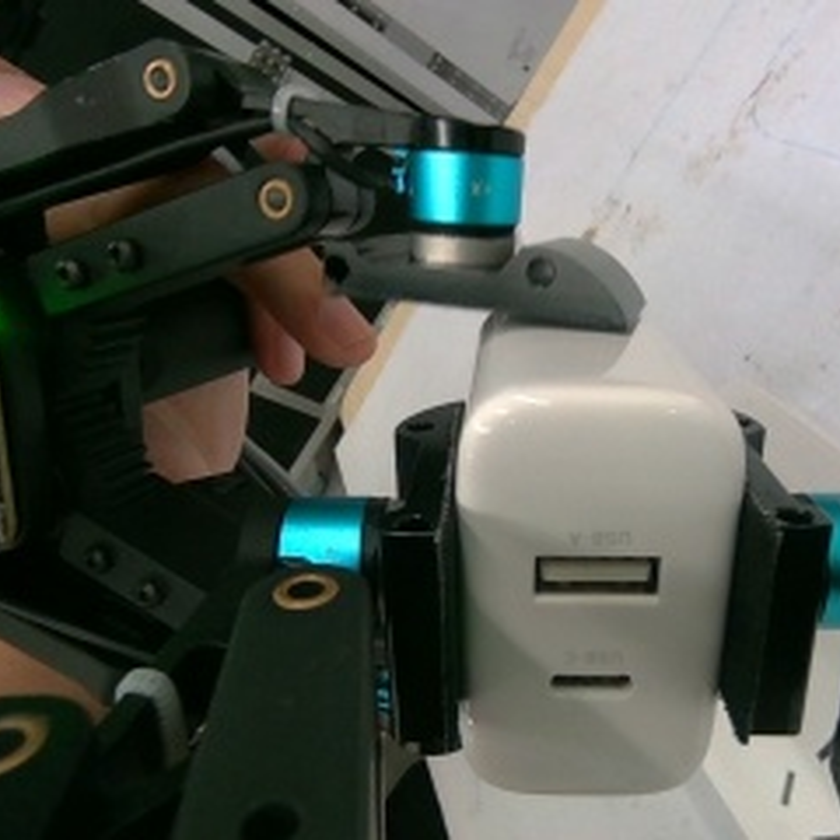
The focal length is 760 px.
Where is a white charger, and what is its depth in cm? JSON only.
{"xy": [600, 446], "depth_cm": 7.9}
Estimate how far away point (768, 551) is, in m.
0.08
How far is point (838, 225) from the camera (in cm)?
26.1
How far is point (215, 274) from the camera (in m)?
0.11
